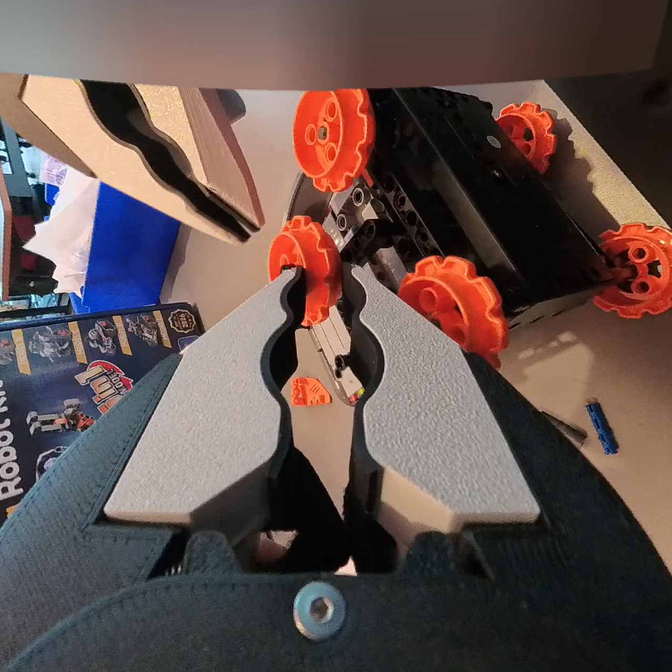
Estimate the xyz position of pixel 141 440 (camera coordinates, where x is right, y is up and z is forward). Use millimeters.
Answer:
(-34, -18, 75)

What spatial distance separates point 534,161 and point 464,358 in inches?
5.89

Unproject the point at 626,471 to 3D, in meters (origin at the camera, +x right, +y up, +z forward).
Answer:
(0.137, -0.062, 0.209)

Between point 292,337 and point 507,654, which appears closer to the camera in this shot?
point 507,654

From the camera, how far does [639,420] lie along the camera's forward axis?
201mm

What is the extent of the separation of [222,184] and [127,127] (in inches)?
1.88

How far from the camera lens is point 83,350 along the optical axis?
0.421 meters

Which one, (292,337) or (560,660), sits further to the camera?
(292,337)

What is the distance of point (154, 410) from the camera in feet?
0.264

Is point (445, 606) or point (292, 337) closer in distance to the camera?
point (445, 606)

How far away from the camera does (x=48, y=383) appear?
394 mm

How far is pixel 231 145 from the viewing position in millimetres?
149

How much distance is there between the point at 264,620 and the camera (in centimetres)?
5.0

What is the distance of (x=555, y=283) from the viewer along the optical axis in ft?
0.476

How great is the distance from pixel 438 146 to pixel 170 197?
0.101 metres

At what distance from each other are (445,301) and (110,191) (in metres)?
0.418

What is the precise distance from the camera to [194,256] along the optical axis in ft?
1.639

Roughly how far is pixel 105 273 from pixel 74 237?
0.191ft

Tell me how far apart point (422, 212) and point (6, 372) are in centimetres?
41.3

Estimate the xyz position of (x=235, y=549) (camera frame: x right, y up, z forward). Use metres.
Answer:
(-0.017, -0.036, 0.075)

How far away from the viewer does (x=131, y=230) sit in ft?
1.555
